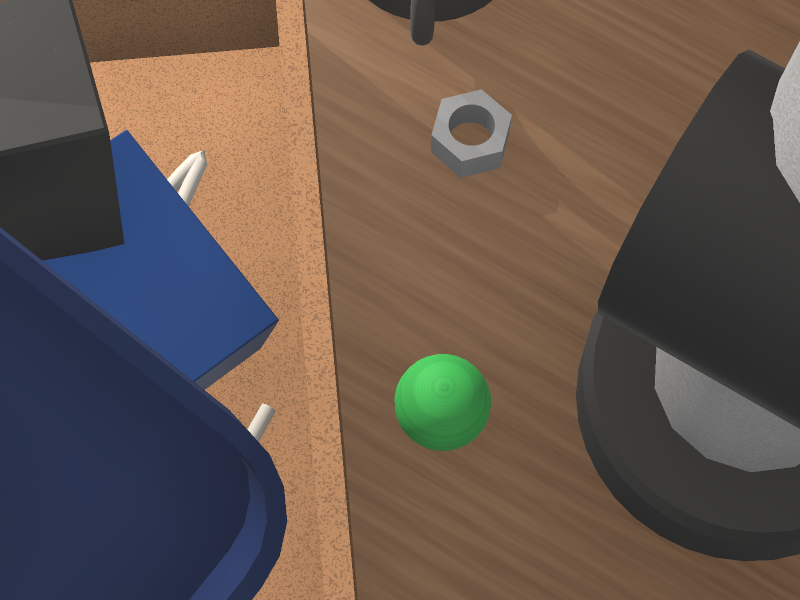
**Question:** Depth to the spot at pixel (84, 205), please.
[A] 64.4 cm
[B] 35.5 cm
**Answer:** [A] 64.4 cm

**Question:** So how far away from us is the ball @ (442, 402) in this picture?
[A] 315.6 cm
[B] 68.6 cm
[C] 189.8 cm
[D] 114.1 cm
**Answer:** [B] 68.6 cm

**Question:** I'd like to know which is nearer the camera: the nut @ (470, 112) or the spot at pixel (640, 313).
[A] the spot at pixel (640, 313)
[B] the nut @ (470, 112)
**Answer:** [A] the spot at pixel (640, 313)

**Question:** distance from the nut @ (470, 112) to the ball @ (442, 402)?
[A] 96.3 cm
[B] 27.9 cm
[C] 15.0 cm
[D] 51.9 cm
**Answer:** [C] 15.0 cm

